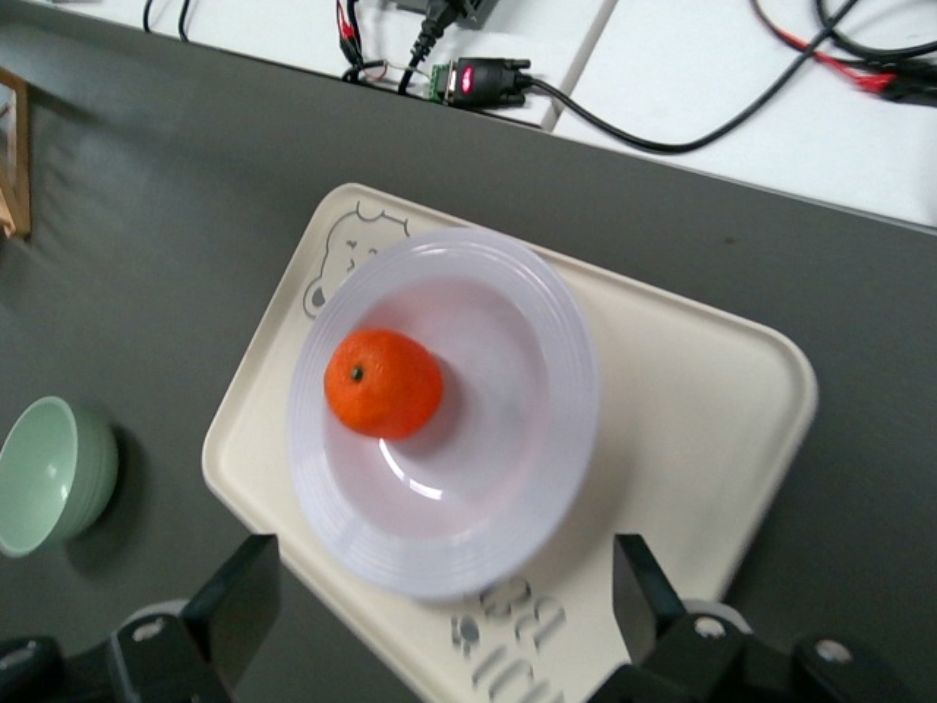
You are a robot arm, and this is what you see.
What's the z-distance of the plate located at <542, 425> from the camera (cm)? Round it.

34

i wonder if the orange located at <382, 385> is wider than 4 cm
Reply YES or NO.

YES

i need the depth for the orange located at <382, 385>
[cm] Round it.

33

